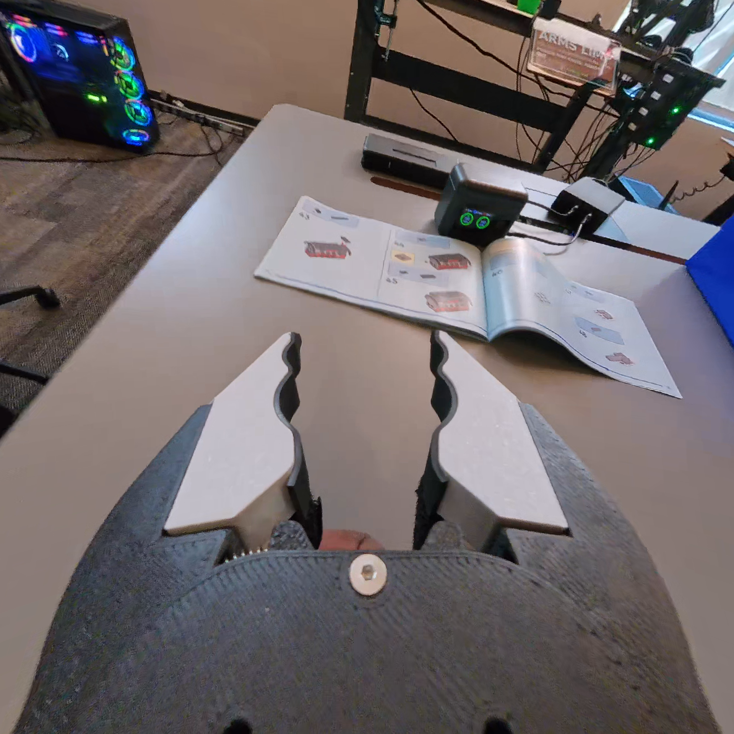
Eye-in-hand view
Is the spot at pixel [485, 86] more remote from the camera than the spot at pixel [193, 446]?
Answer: Yes.
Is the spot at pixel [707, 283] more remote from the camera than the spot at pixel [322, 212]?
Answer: Yes.
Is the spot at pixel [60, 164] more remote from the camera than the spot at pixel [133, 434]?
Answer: Yes.
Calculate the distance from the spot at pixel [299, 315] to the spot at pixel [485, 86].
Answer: Roughly 216.0 cm.
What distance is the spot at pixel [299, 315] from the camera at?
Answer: Roughly 22.9 cm.
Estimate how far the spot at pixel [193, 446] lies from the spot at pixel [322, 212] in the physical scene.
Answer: Roughly 29.0 cm.
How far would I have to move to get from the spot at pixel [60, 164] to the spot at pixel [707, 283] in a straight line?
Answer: Roughly 250.0 cm.
